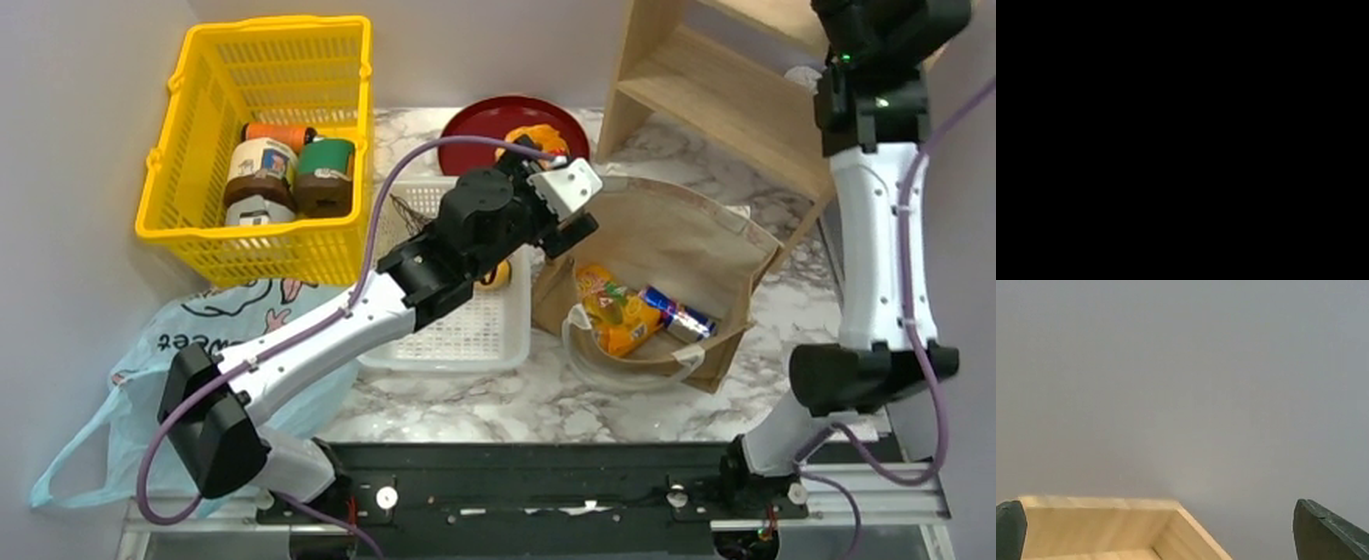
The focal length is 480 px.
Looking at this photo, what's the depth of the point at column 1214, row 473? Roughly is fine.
Close to 19 in.
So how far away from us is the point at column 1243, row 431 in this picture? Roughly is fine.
Its depth is about 18 in.
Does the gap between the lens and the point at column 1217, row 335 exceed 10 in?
Yes
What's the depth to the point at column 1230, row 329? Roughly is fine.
It's 18 in away.
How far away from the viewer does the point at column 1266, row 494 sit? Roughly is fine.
19 in, roughly.
